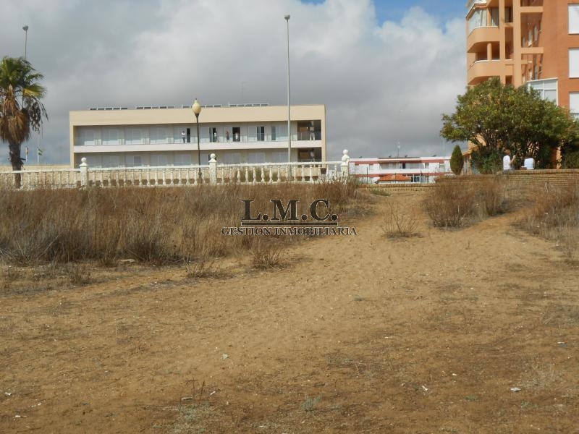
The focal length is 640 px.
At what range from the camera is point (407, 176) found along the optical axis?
56.2m

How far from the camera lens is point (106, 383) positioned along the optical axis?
226 inches

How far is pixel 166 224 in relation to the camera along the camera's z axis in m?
12.9

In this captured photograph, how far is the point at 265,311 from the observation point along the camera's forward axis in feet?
27.2

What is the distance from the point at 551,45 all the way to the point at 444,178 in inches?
736

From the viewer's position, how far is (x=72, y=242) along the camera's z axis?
11.7 meters

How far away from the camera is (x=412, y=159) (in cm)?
7662

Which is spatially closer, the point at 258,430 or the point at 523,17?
the point at 258,430

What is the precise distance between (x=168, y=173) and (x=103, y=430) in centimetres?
1808

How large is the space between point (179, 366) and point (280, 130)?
54813mm

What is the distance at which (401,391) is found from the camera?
5332 millimetres

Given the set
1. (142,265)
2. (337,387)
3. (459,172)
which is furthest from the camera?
(459,172)

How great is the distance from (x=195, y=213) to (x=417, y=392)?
1012 centimetres

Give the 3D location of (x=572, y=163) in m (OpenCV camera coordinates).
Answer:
(11.15, -2.12, 25.06)

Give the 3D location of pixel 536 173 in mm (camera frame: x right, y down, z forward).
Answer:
(7537, -1313, 19422)

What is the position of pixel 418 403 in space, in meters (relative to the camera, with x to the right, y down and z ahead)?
(1.02, 1.47, 5.02)

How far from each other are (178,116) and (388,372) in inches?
2210

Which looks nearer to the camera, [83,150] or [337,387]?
[337,387]

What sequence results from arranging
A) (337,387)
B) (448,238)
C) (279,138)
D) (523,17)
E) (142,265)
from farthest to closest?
(279,138)
(523,17)
(448,238)
(142,265)
(337,387)

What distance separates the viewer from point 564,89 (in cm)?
3109

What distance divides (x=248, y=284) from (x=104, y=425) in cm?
519

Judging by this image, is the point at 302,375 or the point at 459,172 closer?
the point at 302,375

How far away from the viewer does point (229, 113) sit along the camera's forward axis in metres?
60.1
